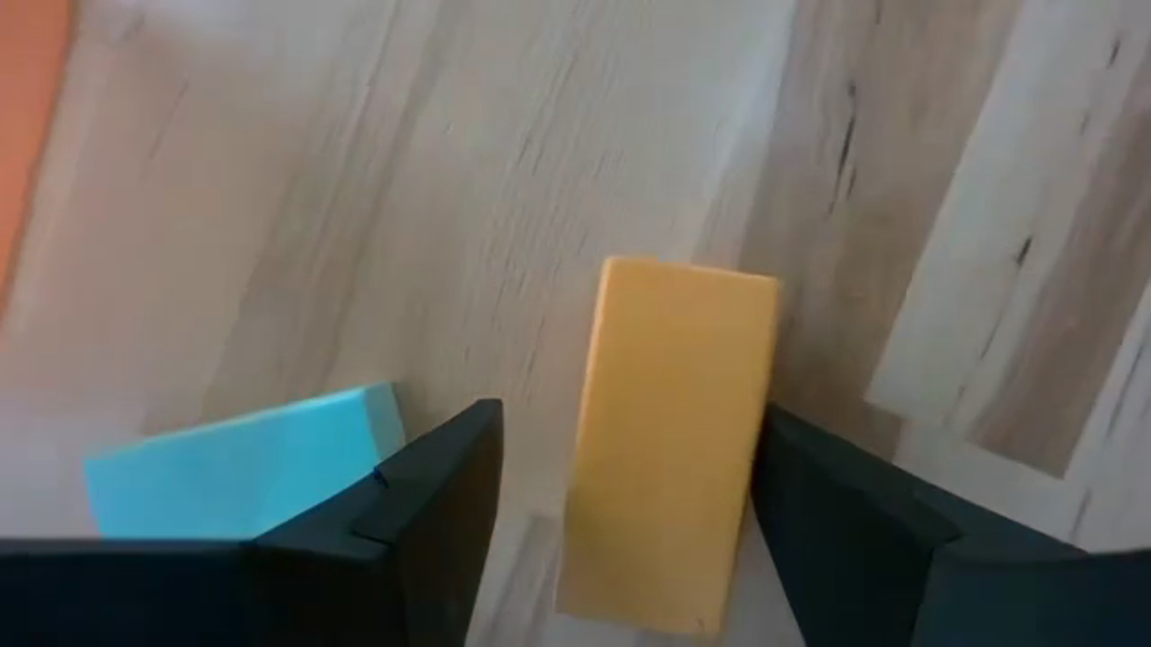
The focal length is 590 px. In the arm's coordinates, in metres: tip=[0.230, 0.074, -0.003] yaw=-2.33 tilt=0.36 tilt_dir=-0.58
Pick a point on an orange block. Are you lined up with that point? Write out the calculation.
Orange block: pixel (666, 441)
Spot straight below the gripper: (633, 430)
Gap right in the image ≈ 0.005 m
Gap up in the image ≈ 0.001 m
Image right, in the arm's axes = (cos(yaw), sin(yaw)) = (cos(-2.33), sin(-2.33)) = (-0.688, -0.725)
Image up, in the arm's axes = (-sin(yaw), cos(yaw)) = (0.725, -0.688)
Move = gap right × image right + gap up × image up = 0.005 × (-0.688, -0.725) + 0.001 × (0.725, -0.688) = (-0.003, -0.004) m
New position = tip + move = (0.230, 0.074) + (-0.003, -0.004) = (0.227, 0.070) m
Length of the move = √((-0.003)² + (-0.004)²) = 0.005 m
Lined up (within 0.02 m)? 0.005 < 0.02, so yes
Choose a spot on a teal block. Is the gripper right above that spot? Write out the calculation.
Teal block: pixel (252, 462)
Spot straight below the gripper: (633, 430)
Gap right in the image ≈ -0.074 m
Gap up in the image ≈ -0.007 m
Image right, in the arm's axes = (cos(yaw), sin(yaw)) = (cos(-2.33), sin(-2.33)) = (-0.688, -0.725)
Image up, in the arm's axes = (-sin(yaw), cos(yaw)) = (0.725, -0.688)
Move = gap right × image right + gap up × image up = -0.074 × (-0.688, -0.725) + (-0.007) × (0.725, -0.688) = (0.046, 0.058) m
New position = tip + move = (0.230, 0.074) + (0.046, 0.058) = (0.276, 0.132) m
Length of the move = √(0.046² + 0.058²) = 0.074 m
Lined up (within 0.02 m)? 0.074 ≥ 0.02, so no
